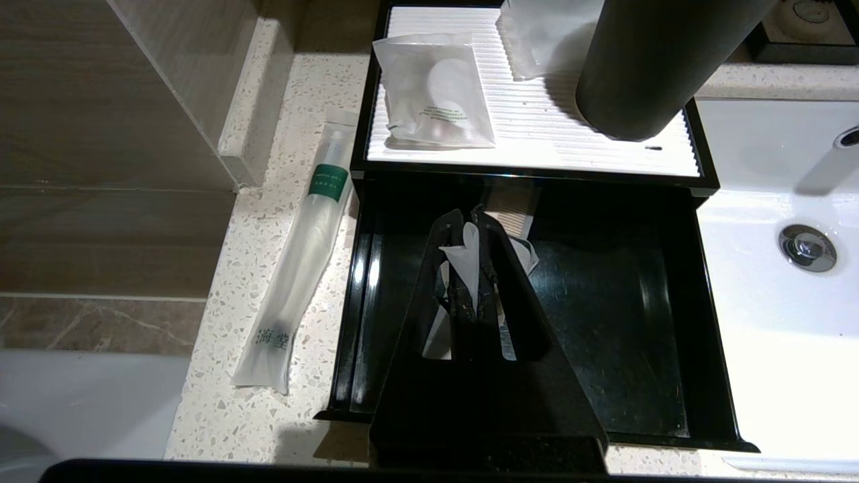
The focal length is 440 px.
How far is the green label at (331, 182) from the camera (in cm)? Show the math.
True size: about 2.4 cm
Opposite edges: (311, 177), (343, 185)
Size in pixels = sqrt((343 - 311)^2 + (185 - 177)^2) = 33 px
Depth = focal length * true size / size in pixels = 440 * 2.4 / 33 = 32.0 cm
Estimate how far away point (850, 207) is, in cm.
49.0
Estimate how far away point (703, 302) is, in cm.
24.2
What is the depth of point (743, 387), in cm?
40.2
